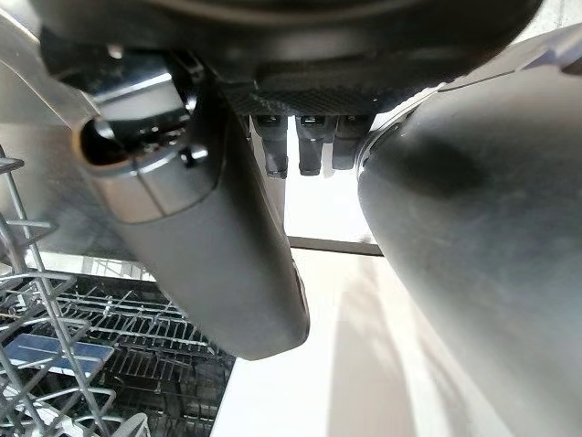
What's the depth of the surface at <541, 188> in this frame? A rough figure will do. 7 centimeters.
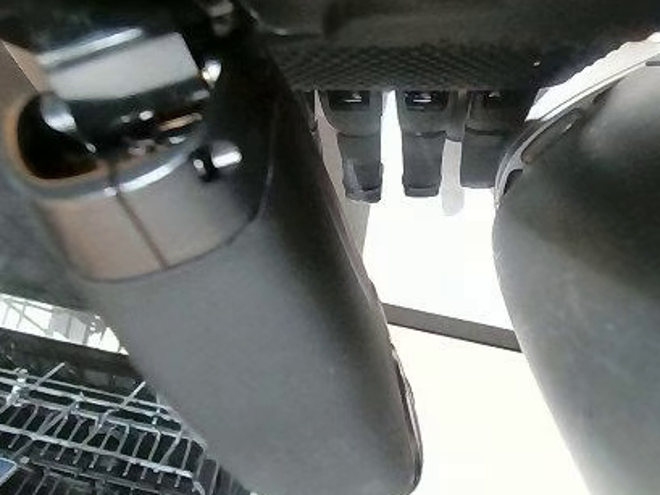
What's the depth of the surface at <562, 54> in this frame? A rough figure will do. 6 centimeters.
